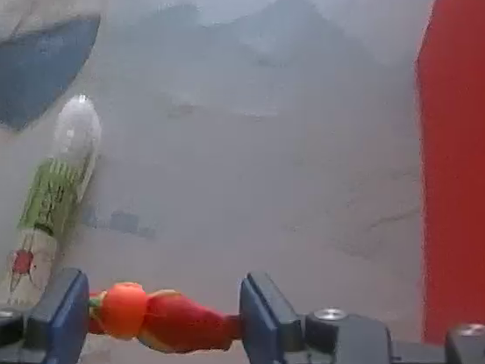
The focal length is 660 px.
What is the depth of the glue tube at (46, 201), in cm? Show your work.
True size ≈ 2.2 cm
Edge pixels: (27, 194), (77, 213)
Size in pixels = √((77 - 27)² + (213 - 194)²) = 53 px
Distance from the camera = focal length · true size / size in pixels = 660 · 2.2 / 53 = 27.4 cm
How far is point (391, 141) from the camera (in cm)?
30.1
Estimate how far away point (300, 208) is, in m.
0.277
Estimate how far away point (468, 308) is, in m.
0.186
